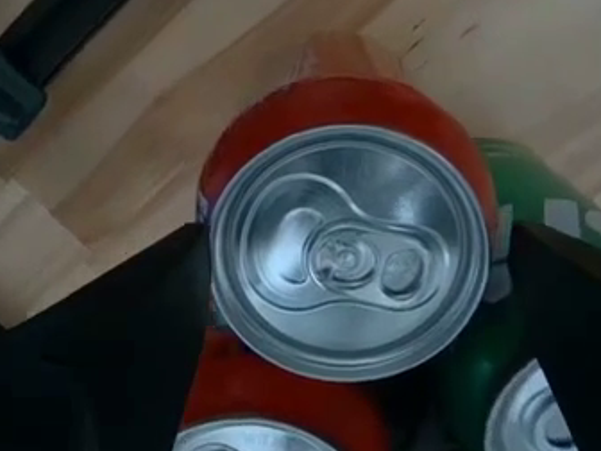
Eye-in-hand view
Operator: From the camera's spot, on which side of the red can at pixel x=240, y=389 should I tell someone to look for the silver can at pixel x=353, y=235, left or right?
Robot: right
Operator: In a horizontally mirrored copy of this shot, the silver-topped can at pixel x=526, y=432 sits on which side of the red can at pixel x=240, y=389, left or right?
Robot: left
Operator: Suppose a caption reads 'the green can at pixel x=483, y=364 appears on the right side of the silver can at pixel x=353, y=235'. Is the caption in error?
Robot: no
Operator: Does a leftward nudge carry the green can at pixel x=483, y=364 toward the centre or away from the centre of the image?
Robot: toward the centre
